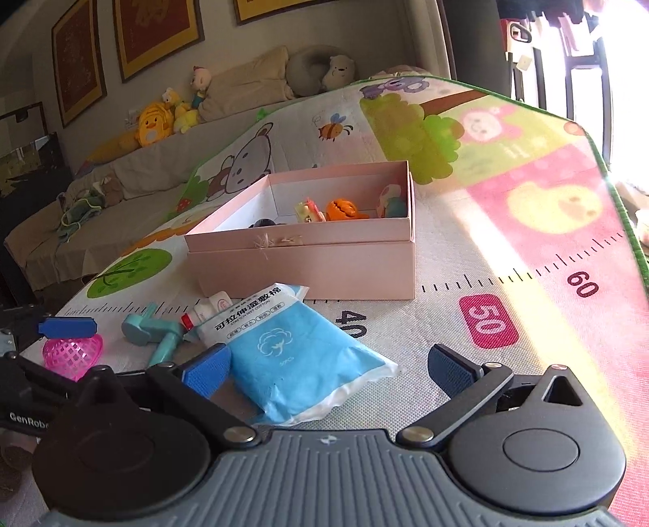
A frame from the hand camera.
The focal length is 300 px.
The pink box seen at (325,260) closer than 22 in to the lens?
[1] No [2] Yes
[2]
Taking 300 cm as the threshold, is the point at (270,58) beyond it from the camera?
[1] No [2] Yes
[1]
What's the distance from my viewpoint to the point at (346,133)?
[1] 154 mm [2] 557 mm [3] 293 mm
[2]
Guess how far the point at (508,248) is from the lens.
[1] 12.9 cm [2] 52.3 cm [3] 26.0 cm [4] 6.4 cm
[3]
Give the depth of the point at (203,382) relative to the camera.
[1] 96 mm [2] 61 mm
[1]
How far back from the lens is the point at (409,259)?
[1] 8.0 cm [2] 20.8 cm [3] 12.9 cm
[2]
